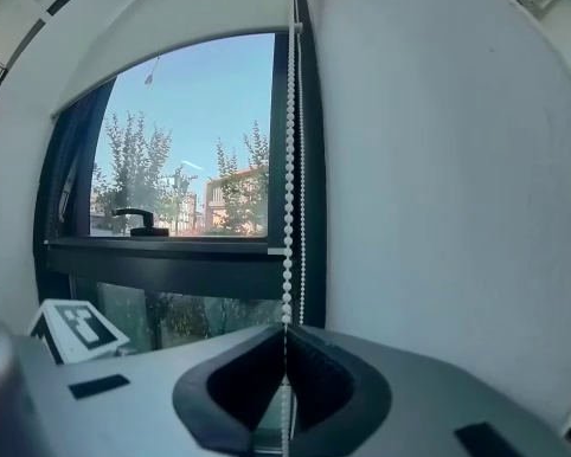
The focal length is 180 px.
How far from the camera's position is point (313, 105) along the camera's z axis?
0.244 m

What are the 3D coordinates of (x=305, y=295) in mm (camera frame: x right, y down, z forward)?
(25, 86, 220)

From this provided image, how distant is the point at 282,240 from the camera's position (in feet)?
0.854

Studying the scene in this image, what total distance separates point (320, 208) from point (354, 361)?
0.186m

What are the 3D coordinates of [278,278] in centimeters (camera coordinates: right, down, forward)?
(-1.0, 7.9, 27.2)

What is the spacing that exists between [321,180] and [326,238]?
0.077m

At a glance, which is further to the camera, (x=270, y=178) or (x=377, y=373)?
(x=270, y=178)

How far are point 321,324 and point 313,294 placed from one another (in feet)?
0.151

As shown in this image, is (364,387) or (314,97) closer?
(364,387)

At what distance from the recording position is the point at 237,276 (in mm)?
274

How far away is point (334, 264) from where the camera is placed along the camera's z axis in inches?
8.30

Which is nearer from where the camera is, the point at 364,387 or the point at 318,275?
the point at 364,387

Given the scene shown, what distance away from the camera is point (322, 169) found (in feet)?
0.769

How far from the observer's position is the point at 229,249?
0.264 metres

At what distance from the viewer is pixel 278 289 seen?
0.891 ft

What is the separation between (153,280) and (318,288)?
11.35 inches

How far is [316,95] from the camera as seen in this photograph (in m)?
0.245
